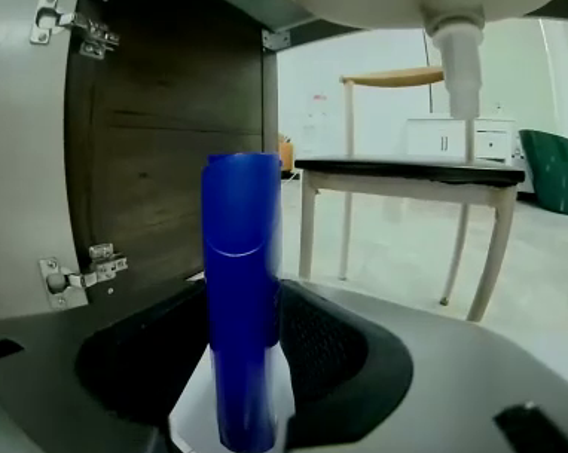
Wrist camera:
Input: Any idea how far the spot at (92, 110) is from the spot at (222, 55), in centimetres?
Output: In the real scene, the spot at (92, 110) and the spot at (222, 55) are separated by 25.6 centimetres, point to point.
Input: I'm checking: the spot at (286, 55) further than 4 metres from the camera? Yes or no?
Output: No
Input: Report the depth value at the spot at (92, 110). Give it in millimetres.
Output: The estimated depth of the spot at (92, 110) from the camera is 174 millimetres.
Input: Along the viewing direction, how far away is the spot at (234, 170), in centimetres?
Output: Measured from the camera, the spot at (234, 170) is 9.0 centimetres away.
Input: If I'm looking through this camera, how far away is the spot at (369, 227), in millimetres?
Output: Looking through the camera, the spot at (369, 227) is about 1390 millimetres away.
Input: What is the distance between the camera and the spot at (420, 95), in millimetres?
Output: The camera sees the spot at (420, 95) at a depth of 2094 millimetres.
